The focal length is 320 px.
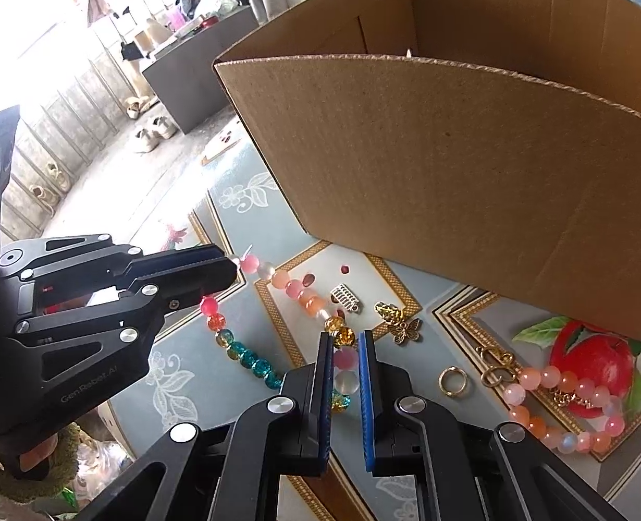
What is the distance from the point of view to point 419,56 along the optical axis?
24.4 centimetres

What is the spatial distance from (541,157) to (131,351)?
144mm

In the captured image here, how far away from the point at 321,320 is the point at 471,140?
0.119 meters

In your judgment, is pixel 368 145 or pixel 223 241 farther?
pixel 223 241

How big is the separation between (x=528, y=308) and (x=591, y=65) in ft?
0.719

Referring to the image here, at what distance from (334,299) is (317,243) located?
1.57 inches

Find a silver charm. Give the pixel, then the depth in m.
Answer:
(346, 297), 0.172 m

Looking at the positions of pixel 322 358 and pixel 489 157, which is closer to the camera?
pixel 489 157

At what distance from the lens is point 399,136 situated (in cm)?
8.9

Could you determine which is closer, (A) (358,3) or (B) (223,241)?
(A) (358,3)

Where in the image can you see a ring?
[451, 382]

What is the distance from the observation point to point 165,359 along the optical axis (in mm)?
187

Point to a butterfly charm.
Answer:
(401, 327)

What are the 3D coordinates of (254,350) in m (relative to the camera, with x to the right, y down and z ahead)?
(-0.038, 0.050, 0.173)

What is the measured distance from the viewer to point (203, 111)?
128.6cm

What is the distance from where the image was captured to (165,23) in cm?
118.2

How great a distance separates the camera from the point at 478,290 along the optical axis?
0.151 meters

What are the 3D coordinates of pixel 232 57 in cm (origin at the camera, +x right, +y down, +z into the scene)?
(-3.5, -7.6, 10.0)

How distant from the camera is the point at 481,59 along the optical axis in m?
0.212

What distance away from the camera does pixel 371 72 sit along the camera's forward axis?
2.85 inches
